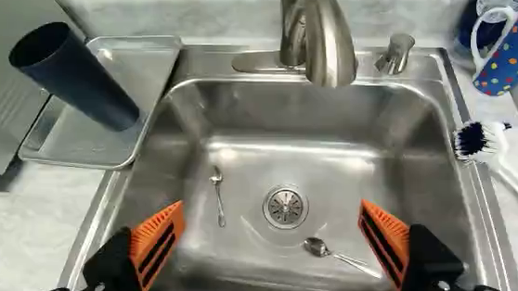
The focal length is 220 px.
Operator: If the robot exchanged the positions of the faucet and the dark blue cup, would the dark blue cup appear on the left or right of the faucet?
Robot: right
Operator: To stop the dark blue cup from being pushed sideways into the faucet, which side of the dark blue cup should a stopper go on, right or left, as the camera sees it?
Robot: right
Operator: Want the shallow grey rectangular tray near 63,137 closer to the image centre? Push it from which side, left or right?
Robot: left
